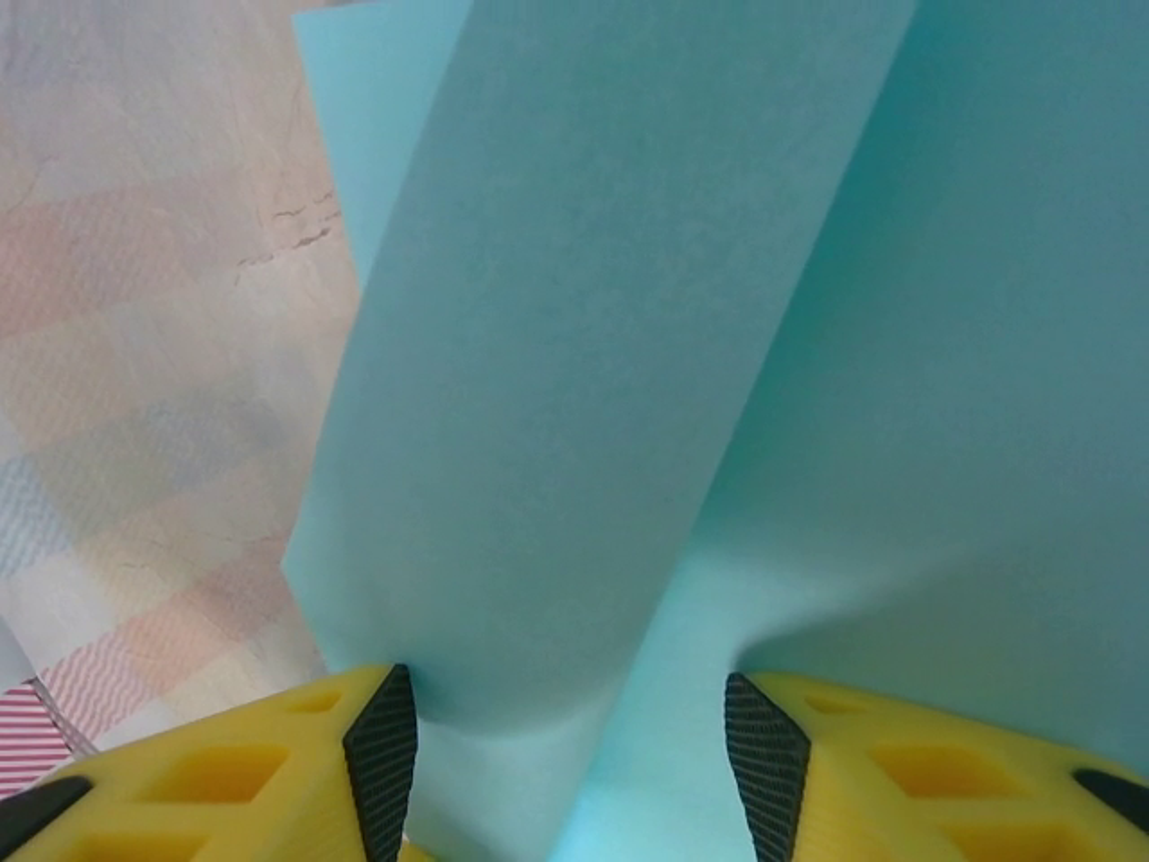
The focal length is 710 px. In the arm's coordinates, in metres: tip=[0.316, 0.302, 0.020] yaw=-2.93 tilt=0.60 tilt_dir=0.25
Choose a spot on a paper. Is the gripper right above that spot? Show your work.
Paper: pixel (629, 360)
Where the gripper would land: (577, 699)
Error right in the picture: about 0.006 m
Error up in the picture: about 0.049 m
Picture right, in the arm's axes = (cos(yaw), sin(yaw)) = (cos(-2.93), sin(-2.93)) = (-0.978, -0.210)
Picture up, in the arm's axes = (-sin(yaw), cos(yaw)) = (0.210, -0.978)
Move = error right * picture right + error up * picture up = 0.006 * (-0.978, -0.210) + 0.049 * (0.210, -0.978) = (0.004, -0.049) m
Target = tip + move = (0.316, 0.302) + (0.004, -0.049) = (0.320, 0.253) m
Length of the move = sqrt(0.004^2 + (-0.049)^2) = 0.049 m
Lined up (within 0.02 m)? 0.049 >= 0.02, so no
